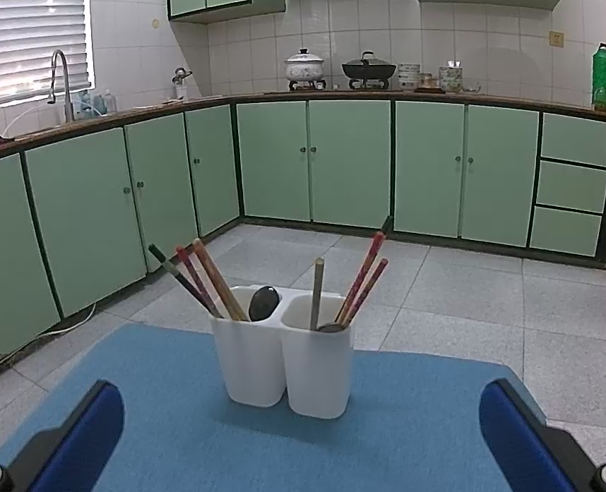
From where this photo was taken, how far away is the spot at pixel 272,34?
Answer: approximately 2.67 m
Quick one: depth of the spot at pixel 241,31?
Answer: approximately 2.76 m
Camera-to-spot at pixel 358,260 range?
Answer: approximately 2.08 m
What distance is there between the spot at pixel 358,260 and the spot at pixel 442,202?
Answer: approximately 0.52 m
Compare the spot at pixel 442,202 with the spot at pixel 85,335: which one is closer to the camera?
Answer: the spot at pixel 85,335
Who's closer to the camera, the spot at pixel 496,122 or the spot at pixel 379,52?
Answer: the spot at pixel 496,122
distance the spot at pixel 241,31 and the spot at pixel 496,122
Answer: approximately 1.86 m
